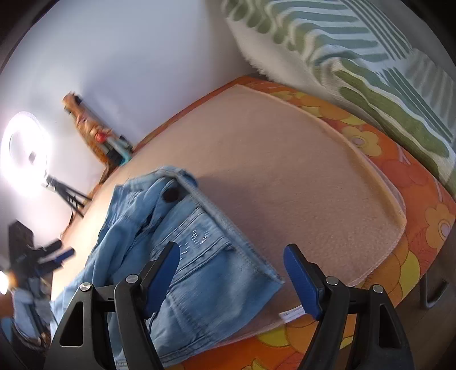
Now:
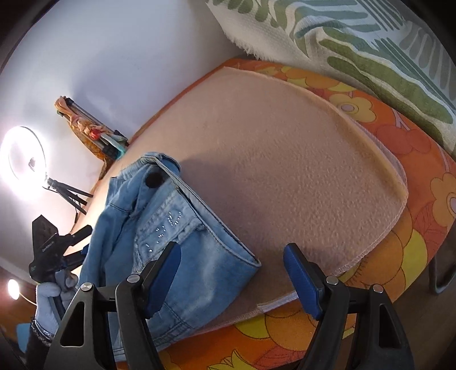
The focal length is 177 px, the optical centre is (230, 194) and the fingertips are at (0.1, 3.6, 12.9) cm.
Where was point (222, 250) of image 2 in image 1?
[251, 270]
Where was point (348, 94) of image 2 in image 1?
[359, 127]
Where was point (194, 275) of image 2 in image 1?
[220, 291]
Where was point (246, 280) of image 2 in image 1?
[270, 295]
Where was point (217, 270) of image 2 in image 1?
[245, 288]
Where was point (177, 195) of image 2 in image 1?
[201, 214]
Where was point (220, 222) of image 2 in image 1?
[246, 244]
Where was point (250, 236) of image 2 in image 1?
[273, 256]
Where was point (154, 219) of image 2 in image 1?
[175, 235]
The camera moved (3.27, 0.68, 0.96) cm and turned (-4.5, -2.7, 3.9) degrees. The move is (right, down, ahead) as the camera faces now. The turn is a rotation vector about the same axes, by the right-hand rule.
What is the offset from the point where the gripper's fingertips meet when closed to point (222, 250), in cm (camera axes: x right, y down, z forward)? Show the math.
Match in image 1: (251, 270)
Lens distortion: too large to triangulate
Estimated depth ≈ 12.6 cm
Right of the camera ≈ -0.6 cm
Down from the camera ≈ 4.2 cm
Offset = (right, down, depth) − fingertips = (-0.6, 4.2, 12.6) − (0.1, 3.6, 12.9) = (-0.7, 0.6, -0.3) cm
Is that point where the fingertips would close? yes
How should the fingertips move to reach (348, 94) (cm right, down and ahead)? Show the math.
Match in image 1: (359, 127)
Lens distortion: too large to triangulate
Estimated depth ≈ 16.2 cm
Right of the camera ≈ 15.5 cm
Down from the camera ≈ -13.1 cm
Offset = (right, down, depth) − fingertips = (15.5, -13.1, 16.2) − (0.1, 3.6, 12.9) = (15.4, -16.7, 3.3) cm
Is that point where the fingertips would close? no
